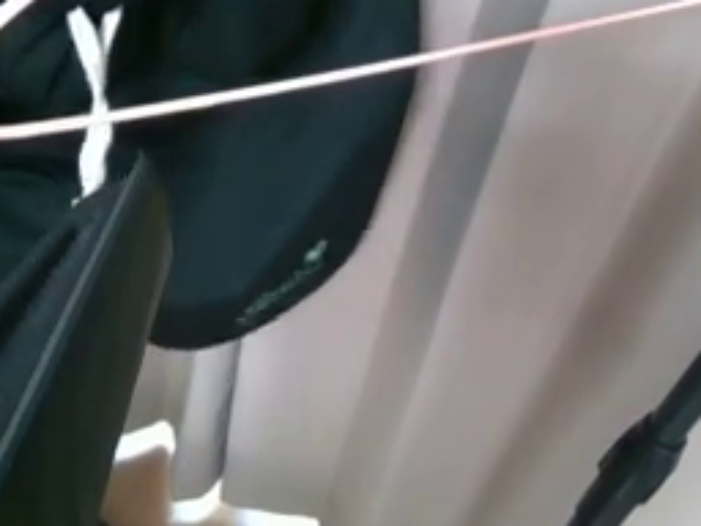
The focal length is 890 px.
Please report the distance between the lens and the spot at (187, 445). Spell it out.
forty-five inches

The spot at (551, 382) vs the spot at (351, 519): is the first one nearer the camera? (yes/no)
yes

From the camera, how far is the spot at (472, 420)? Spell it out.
thirty-four inches

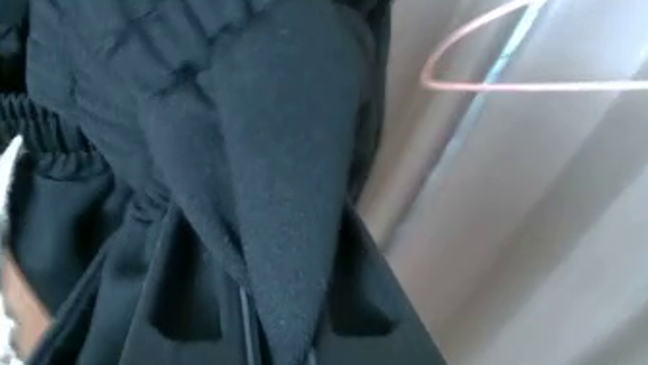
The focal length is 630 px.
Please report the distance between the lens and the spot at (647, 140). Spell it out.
twenty-seven inches

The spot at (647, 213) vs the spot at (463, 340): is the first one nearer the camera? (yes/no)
yes

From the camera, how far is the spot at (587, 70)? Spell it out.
twenty-nine inches

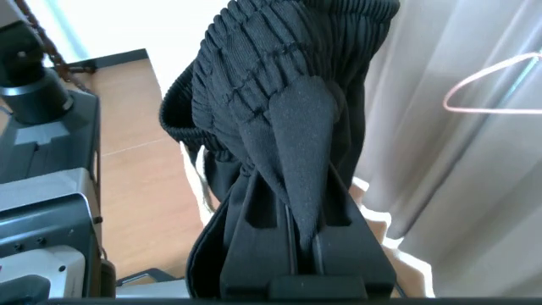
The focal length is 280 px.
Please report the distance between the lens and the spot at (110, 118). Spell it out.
sixty-nine inches

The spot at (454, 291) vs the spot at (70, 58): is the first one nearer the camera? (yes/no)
yes

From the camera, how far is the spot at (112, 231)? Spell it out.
forty-eight inches

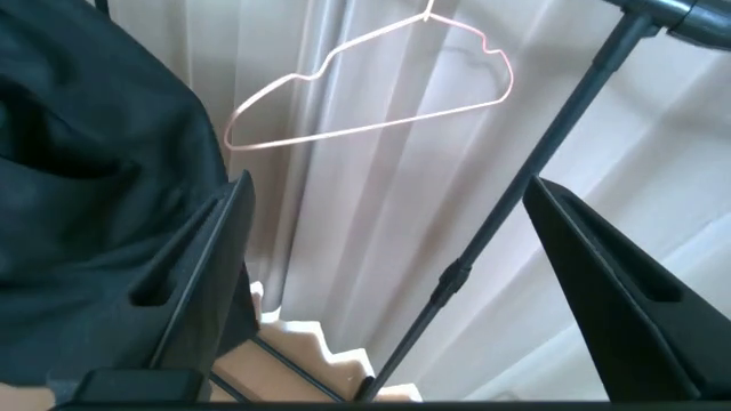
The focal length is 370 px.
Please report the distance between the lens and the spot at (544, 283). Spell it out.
twenty-seven inches

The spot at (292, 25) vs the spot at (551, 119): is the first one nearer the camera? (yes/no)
no

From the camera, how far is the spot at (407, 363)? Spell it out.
forty-two inches

